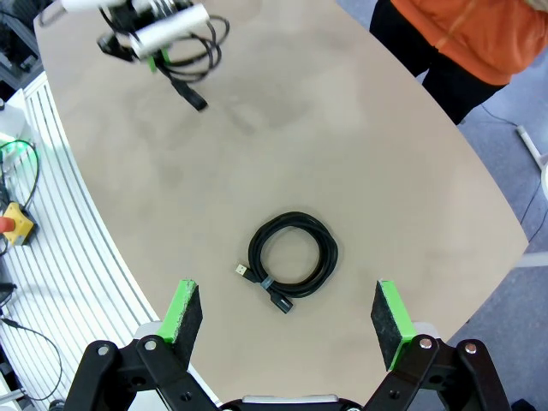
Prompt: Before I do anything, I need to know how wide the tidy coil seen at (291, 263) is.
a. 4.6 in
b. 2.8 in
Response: a

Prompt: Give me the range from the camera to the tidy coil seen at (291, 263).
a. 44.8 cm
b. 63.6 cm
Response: a

